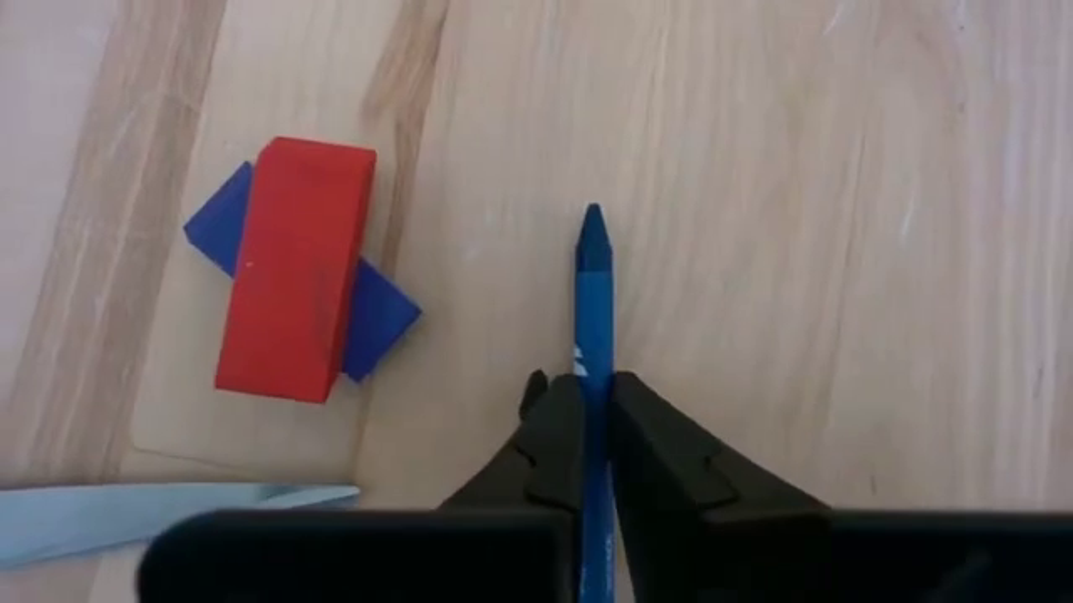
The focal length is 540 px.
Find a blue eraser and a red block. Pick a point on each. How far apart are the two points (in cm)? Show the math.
Blue eraser: at (386, 312), depth ≈ 9.9 cm
Red block: at (289, 310), depth ≈ 9.2 cm
Offset across the image ≈ 1.4 cm
Depth offset = 9.9 - 9.2 = 0.7 cm
Straight-line distance = √(offset across the image² + depth offset²) = √(1.4² + 0.7²) = 1.6 cm
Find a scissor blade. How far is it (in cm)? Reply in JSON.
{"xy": [69, 520], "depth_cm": 10.2}
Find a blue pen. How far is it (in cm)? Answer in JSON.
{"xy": [594, 282], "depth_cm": 9.8}
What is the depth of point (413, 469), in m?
0.103
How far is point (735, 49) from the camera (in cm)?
10.5
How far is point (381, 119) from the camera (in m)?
0.103
